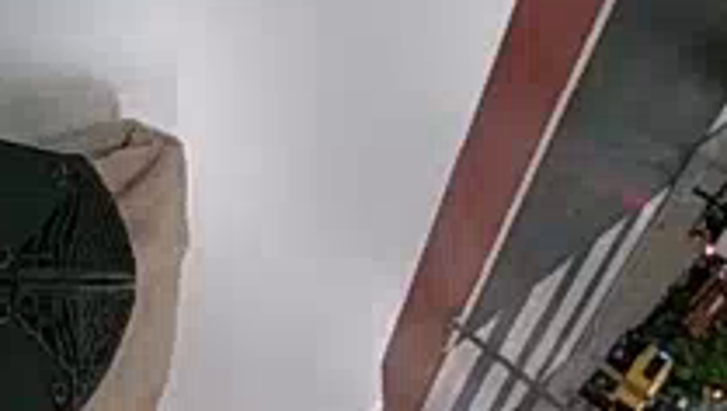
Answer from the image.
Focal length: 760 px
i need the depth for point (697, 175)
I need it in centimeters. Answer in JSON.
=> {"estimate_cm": 686.7}
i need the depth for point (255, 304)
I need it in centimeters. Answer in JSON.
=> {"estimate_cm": 54.1}
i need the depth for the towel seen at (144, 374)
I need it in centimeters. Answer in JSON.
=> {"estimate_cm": 40.3}
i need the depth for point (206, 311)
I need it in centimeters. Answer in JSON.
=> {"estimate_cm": 49.9}
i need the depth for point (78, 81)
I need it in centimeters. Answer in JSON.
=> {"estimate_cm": 32.6}
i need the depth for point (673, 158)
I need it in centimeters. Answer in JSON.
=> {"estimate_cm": 586.1}
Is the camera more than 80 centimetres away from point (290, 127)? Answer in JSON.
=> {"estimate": false}
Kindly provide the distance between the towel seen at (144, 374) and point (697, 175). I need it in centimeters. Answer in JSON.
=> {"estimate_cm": 721.5}
